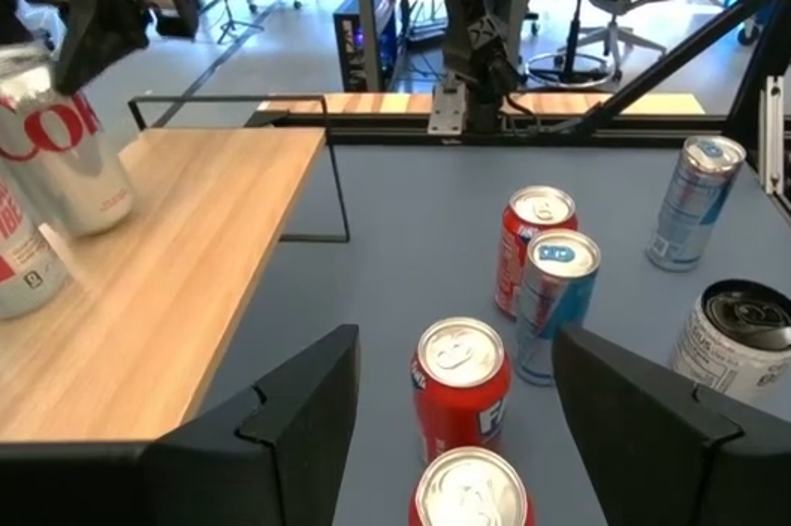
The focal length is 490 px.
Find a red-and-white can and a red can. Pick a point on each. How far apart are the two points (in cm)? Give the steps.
Red-and-white can: pixel (39, 127), depth ≈ 30.4 cm
Red can: pixel (461, 369), depth ≈ 30.3 cm
Offset across the image ≈ 30.8 cm
Depth offset = 30.4 - 30.3 = 0.1 cm
Straight-line distance = √(offset across the image² + depth offset²) = √(30.8² + 0.1²) = 30.8 cm
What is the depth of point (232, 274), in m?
0.334
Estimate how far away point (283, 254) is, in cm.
58.1
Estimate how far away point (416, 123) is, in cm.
78.1
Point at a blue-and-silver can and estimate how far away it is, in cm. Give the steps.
Location: (713, 154)
Edge pixels: (661, 268), (721, 137)
Apparent size = √((721 - 661)² + (268 - 137)²) = 144 px
Physical size ≈ 14.5 cm
Distance = focal length × physical size / apparent size = 490 × 14.5 / 144 = 49.3 cm
